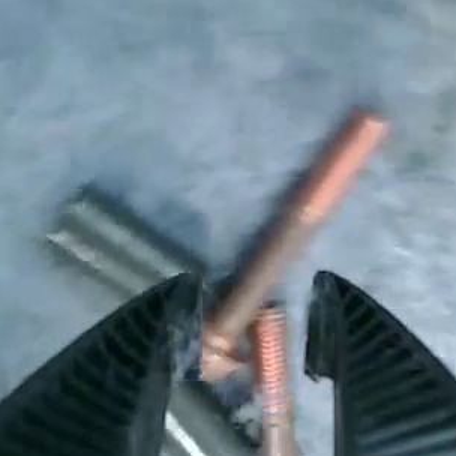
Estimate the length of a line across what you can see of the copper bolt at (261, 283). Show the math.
True span: about 7.4 cm
Edges: (203, 375), (370, 114)
Span in the image = sqrt((370 - 203)^2 + (375 - 114)^2) = 310 px
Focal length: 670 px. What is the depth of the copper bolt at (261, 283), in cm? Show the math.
Depth = focal length * true span / span in the image = 670 * 7.4 / 310 = 16.0 cm
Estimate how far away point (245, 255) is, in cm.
16.8
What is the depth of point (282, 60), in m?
0.159
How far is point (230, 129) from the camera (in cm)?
16.1
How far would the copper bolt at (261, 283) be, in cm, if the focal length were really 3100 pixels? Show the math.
Depth = focal length * true span / span in the image = 3100 * 7.4 / 310 = 74.0 cm
